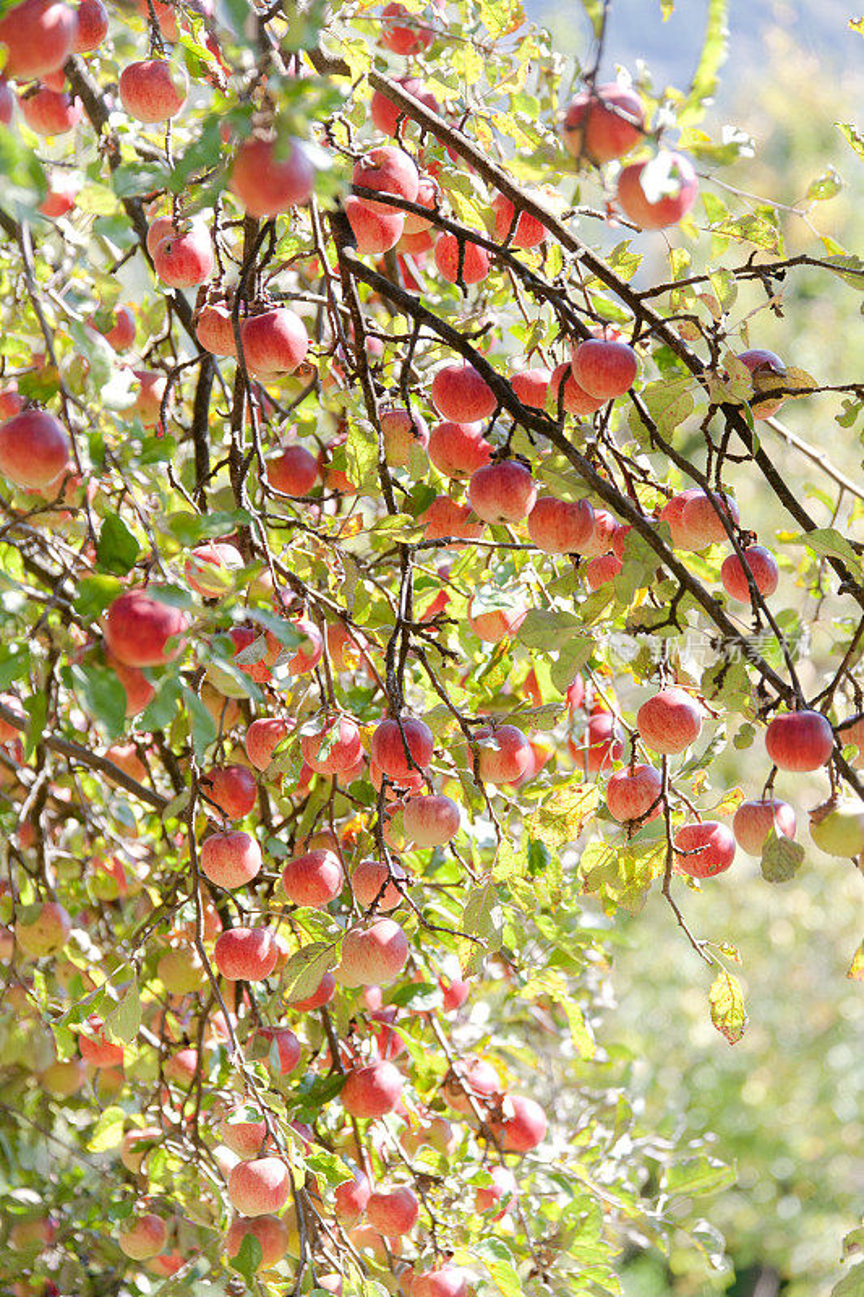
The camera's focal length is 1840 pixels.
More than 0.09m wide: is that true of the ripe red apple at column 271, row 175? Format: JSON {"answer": false}
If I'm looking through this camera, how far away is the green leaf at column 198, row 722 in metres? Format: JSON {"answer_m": 1.82}
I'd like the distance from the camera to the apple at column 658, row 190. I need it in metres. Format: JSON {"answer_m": 1.77}
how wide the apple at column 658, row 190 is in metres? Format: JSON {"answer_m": 0.08}
